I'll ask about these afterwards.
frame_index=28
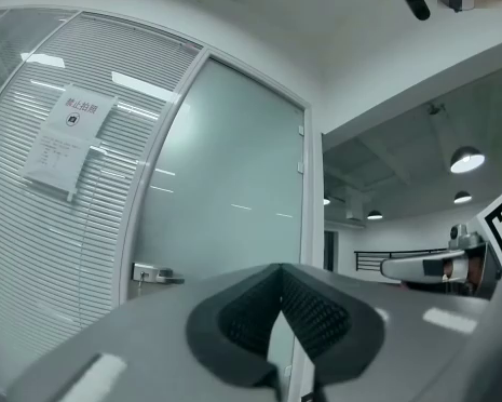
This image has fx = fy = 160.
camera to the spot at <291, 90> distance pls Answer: 43.1 in
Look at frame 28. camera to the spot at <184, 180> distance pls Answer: 28.7 in
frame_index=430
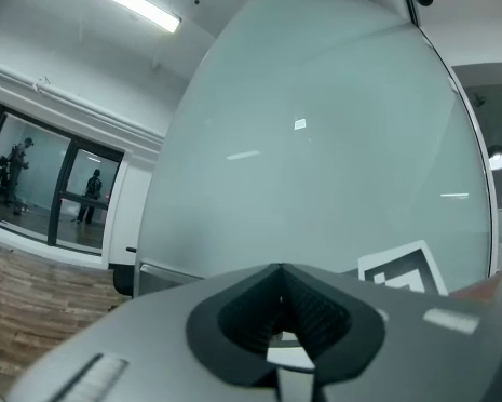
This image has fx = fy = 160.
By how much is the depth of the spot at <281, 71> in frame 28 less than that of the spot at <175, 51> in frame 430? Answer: 31.8 in
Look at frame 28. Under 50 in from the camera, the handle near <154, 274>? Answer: yes
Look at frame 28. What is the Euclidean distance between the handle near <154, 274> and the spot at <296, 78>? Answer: 65.3 in
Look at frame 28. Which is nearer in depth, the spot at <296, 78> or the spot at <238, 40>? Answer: the spot at <238, 40>
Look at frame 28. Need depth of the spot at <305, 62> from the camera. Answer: 51.2 in
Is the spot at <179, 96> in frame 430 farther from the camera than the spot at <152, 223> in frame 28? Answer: yes
